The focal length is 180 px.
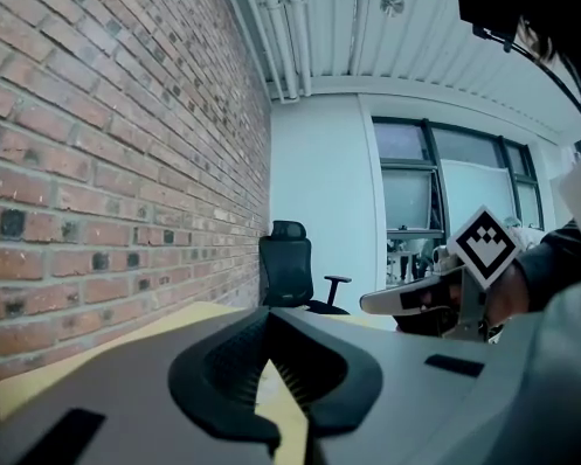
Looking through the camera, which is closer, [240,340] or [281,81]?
[240,340]

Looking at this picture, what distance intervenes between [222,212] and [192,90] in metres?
0.524

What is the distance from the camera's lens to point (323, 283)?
65.95 inches

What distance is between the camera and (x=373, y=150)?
1.718m

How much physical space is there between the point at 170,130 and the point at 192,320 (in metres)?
0.567

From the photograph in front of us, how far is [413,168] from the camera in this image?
1.950 metres

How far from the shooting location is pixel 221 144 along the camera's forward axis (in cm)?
72.8

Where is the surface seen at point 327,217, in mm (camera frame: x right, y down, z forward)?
(366, -141, 1716)

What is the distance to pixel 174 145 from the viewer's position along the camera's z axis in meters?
0.431

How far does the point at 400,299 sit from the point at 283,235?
54.21 inches

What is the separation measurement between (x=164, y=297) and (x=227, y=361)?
49.0 centimetres

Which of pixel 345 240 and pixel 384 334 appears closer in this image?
pixel 384 334

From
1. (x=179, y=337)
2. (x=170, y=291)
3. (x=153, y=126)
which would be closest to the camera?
(x=179, y=337)

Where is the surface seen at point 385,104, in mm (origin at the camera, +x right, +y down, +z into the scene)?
(1251, -1595, 1828)

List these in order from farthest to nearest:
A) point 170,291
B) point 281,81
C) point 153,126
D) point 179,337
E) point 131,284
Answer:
1. point 281,81
2. point 170,291
3. point 153,126
4. point 131,284
5. point 179,337

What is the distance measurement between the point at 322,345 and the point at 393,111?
2.835m

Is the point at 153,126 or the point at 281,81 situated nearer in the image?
the point at 153,126

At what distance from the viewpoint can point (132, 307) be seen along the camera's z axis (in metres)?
0.302

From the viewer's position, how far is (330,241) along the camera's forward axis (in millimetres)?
1699

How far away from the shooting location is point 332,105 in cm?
179.5

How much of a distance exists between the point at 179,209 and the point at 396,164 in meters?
2.337

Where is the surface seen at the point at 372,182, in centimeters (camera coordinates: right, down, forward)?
(83.8, -49.5, 169.9)

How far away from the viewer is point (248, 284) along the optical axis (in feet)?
3.755
